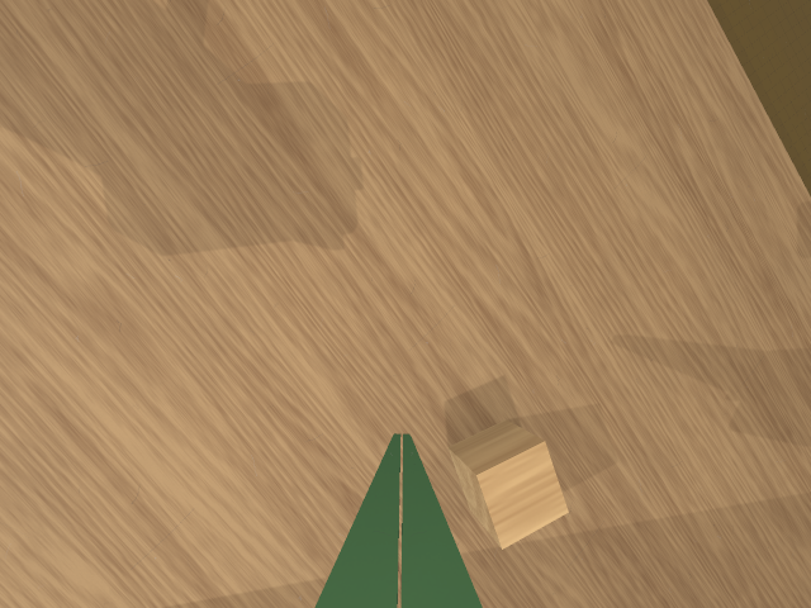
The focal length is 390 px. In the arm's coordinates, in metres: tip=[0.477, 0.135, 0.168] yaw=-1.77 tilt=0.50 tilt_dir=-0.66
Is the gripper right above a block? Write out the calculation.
Block: pixel (508, 481)
Where the gripper would land: (359, 380)
Gap right in the image ~ 0.067 m
Gap up in the image ~ -0.044 m
Image right, in the arm's axes = (cos(yaw), sin(yaw)) = (cos(-1.77), sin(-1.77)) = (-0.198, -0.980)
Image up, in the arm's axes = (-sin(yaw), cos(yaw)) = (0.980, -0.198)
Move = gap right * image right + gap up * image up = 0.067 * (-0.198, -0.980) + (-0.044) * (0.980, -0.198) = (-0.056, -0.057) m
Target = tip + move = (0.477, 0.135) + (-0.056, -0.057) = (0.421, 0.078) m
Distance to move = sqrt((-0.056)**2 + (-0.057)**2) = 0.080 m
Lined up (within 0.02 m)? 0.080 >= 0.02, so no
